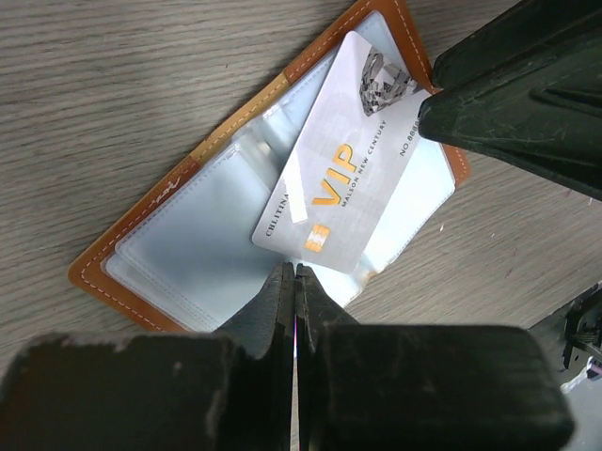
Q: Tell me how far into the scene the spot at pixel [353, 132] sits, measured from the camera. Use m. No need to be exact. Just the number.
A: 0.14
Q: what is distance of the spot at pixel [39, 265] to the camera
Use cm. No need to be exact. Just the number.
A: 12
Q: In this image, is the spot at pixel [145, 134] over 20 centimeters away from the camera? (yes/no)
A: no
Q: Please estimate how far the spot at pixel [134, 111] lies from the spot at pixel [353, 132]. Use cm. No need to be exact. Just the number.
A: 8
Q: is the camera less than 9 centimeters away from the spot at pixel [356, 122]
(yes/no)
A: no
